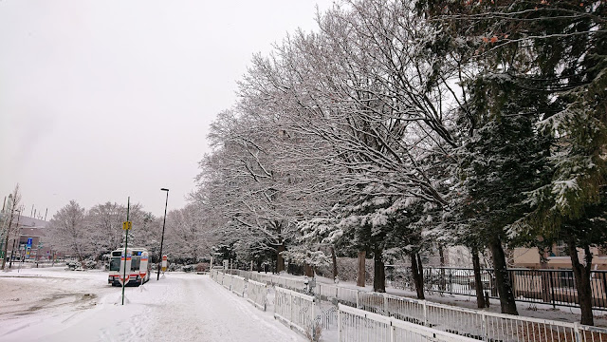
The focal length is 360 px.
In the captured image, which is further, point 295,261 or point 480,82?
point 295,261

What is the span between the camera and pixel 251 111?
64.0 feet

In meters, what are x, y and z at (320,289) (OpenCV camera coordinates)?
(0.74, 5.27, 15.86)

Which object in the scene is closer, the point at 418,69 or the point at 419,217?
the point at 418,69

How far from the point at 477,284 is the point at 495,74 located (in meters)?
9.46

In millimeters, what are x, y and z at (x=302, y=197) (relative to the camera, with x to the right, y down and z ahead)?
(-60, 1094, 14891)

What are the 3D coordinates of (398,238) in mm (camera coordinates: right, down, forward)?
(3952, 2812, 14727)

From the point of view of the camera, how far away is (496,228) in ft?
27.2

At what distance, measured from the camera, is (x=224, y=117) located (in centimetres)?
2462

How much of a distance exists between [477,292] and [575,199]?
9.47 m

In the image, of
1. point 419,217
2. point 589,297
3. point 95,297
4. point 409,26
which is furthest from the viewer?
point 95,297

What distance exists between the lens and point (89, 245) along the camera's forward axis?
55.8m

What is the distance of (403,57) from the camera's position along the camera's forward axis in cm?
1091

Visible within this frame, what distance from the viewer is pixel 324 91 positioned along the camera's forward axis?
36.9ft

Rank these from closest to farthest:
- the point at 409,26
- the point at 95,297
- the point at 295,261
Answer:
the point at 409,26
the point at 95,297
the point at 295,261

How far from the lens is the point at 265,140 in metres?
19.3

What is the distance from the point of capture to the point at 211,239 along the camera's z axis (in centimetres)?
3369

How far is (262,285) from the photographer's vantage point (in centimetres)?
1388

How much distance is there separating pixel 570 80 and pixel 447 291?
1438cm

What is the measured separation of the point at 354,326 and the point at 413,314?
339cm

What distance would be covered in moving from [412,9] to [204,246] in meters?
44.0

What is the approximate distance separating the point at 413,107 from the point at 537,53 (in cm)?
338

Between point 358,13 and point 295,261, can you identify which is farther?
point 295,261
